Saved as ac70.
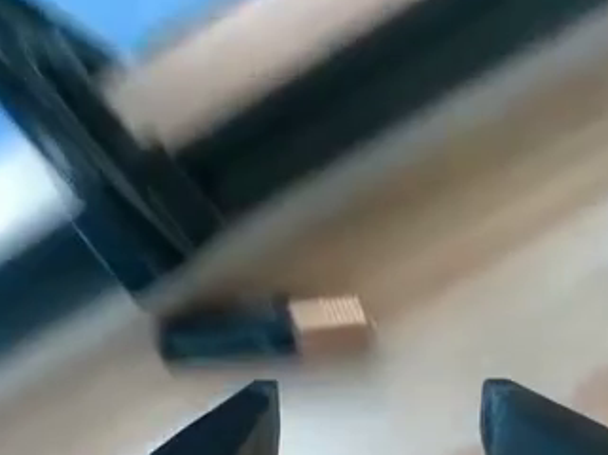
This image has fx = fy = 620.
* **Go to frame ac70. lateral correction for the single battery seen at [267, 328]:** Left 25mm.
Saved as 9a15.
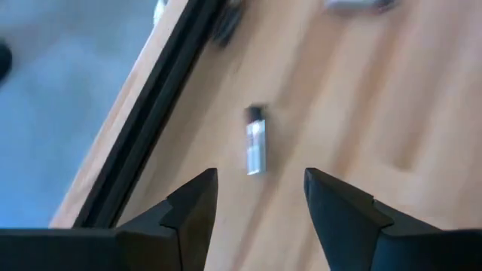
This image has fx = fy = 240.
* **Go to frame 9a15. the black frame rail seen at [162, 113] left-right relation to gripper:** Left.
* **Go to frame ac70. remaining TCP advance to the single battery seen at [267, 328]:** 30mm.
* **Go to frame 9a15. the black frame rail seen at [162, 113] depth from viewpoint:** 171mm.
